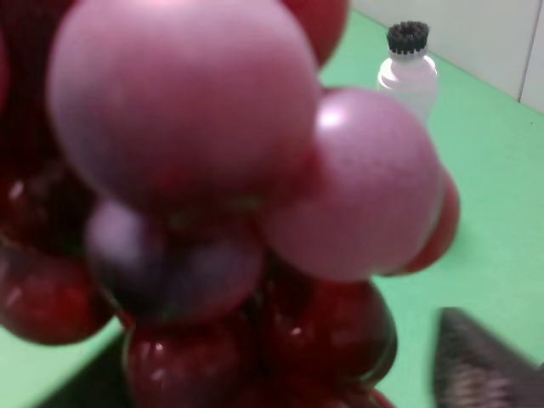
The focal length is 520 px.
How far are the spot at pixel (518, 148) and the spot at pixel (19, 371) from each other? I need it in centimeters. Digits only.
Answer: 45
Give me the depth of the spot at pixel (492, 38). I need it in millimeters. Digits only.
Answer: 496
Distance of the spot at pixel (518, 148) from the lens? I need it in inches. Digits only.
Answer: 19
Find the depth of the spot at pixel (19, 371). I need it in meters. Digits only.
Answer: 0.37
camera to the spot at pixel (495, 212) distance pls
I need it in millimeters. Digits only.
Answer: 425
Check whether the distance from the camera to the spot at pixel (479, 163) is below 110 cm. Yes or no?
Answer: Yes
